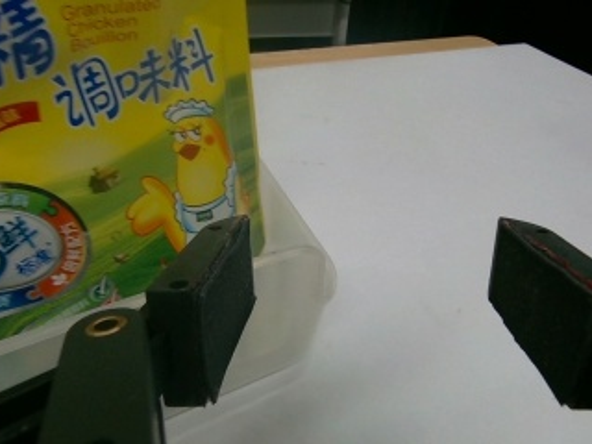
I want to know how far the pouch at <82, 130> is from the camera. No need to be exact. 5 in
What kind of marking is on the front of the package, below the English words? Large blue Chinese characters
Work out how far the spot at <352, 235> is from the camera's viewpoint. No need to be exact. 10 in
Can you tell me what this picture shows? A yellow and green chicken bouillon package sits in a clear plastic container on a white table, with dark gripper fingers in the foreground.
camera to the spot at <50, 222> distance pls
No need to be exact. 5 in
Which lies at a shorter distance from the camera: the spot at <496, 374> or the spot at <345, 258>? the spot at <496, 374>
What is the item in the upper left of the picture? It is a yellow and green package of granulated chicken bouillon.
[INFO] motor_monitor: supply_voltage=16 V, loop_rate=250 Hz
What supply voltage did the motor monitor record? The motor monitor recorded a supply voltage of 16 V.
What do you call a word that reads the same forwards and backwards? A word that reads the same in both directions is called a palindrome.
